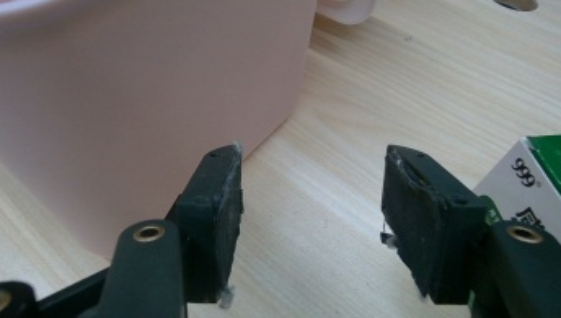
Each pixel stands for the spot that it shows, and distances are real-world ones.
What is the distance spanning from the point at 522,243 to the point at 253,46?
4.70 inches

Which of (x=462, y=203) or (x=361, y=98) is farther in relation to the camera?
(x=361, y=98)

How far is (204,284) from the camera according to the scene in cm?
7.6

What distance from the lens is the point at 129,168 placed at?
0.412ft

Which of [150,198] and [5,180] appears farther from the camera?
[5,180]

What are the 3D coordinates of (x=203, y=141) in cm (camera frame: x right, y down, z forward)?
(-3.3, -0.8, 15.2)

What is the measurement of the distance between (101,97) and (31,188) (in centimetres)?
4.0

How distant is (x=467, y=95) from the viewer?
0.834 feet

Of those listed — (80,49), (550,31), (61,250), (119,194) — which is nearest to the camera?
(80,49)

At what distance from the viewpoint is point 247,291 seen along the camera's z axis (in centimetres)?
16.3

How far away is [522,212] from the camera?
129 mm

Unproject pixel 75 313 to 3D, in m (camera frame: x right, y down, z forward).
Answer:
(-0.036, 0.028, 0.064)

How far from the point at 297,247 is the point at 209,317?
2.02 inches

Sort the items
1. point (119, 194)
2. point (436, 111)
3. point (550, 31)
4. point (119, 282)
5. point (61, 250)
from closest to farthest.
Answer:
point (119, 282)
point (119, 194)
point (61, 250)
point (436, 111)
point (550, 31)

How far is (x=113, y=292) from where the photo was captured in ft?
0.178

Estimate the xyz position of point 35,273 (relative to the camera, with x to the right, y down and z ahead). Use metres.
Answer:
(-0.111, 0.052, 0.161)

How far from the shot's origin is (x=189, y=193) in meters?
0.075

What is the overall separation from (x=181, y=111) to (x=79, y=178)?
0.041m

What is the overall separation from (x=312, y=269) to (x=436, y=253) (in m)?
0.104

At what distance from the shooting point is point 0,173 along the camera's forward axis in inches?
7.49

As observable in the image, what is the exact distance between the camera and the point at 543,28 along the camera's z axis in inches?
12.61

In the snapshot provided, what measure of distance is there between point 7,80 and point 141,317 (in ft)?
0.208

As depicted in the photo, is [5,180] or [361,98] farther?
[361,98]
